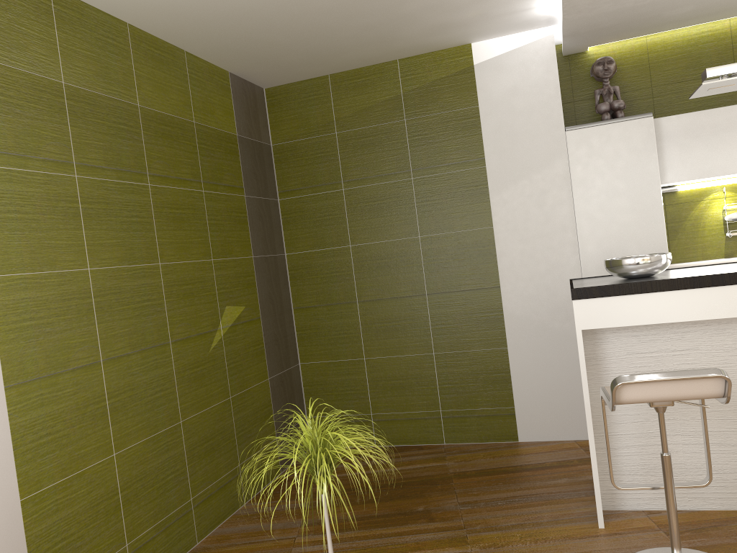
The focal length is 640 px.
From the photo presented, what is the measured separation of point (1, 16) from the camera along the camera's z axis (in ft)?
8.30

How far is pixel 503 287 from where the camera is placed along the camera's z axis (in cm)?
438

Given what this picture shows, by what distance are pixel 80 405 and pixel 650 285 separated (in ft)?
8.33

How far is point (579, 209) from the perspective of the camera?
4.21 metres

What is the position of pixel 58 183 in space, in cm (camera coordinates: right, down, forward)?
(-132, -39, 272)

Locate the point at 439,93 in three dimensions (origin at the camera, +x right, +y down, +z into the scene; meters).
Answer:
(0.49, -1.26, 4.42)

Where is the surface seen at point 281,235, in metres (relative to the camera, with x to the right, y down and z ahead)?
(-0.65, -0.31, 4.81)

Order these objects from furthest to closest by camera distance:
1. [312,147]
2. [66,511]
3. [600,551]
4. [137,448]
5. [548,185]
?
[312,147] → [548,185] → [137,448] → [600,551] → [66,511]

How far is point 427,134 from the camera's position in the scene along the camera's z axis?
14.7ft

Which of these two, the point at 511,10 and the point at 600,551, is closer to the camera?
the point at 600,551

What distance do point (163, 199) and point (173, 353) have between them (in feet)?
2.69

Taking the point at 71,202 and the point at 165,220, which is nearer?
the point at 71,202

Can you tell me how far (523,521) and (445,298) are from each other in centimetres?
172

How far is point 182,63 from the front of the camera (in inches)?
148

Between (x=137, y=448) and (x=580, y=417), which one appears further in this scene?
(x=580, y=417)

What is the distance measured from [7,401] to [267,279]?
2268 mm

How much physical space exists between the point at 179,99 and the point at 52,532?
2350 millimetres

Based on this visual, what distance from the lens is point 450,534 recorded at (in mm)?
3124

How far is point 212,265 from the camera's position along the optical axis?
12.6 ft

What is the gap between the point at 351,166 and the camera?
15.2 ft

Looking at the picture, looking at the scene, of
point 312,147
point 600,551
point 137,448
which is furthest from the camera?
point 312,147

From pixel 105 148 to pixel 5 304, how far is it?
0.96 meters

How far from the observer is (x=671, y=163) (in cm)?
415
